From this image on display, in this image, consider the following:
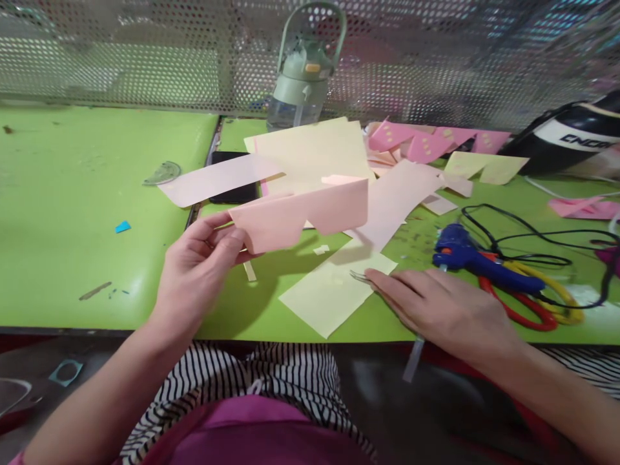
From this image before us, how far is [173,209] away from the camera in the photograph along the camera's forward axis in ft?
0.855

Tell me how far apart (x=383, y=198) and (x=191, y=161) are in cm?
34.6

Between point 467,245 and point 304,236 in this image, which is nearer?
point 304,236

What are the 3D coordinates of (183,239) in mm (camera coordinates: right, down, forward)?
(-105, 9, 150)

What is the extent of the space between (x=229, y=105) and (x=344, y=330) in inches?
23.78

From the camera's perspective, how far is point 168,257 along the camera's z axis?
14.3 centimetres

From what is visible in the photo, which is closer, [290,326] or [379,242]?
[290,326]

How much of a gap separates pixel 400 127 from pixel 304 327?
47.7 cm

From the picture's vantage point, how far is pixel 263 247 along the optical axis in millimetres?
198

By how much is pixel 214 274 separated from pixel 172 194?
0.731 feet

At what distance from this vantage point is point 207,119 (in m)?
0.418

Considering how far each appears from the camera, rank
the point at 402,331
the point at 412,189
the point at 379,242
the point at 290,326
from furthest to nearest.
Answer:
the point at 412,189 > the point at 379,242 > the point at 402,331 > the point at 290,326

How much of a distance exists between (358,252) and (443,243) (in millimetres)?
124

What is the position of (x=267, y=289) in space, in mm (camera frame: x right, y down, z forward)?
(-51, 91, 242)

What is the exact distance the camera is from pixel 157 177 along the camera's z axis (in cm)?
28.5

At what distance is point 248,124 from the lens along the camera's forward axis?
454mm

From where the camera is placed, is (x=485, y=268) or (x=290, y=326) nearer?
(x=290, y=326)

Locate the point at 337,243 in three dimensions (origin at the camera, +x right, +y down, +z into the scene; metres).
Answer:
(0.035, 0.021, 0.318)

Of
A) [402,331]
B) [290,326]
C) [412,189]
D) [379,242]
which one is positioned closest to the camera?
[290,326]

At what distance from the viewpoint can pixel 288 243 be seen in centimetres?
20.1

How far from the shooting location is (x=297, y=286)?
0.258 m

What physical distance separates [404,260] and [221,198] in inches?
11.64

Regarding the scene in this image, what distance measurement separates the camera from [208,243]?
0.172 metres
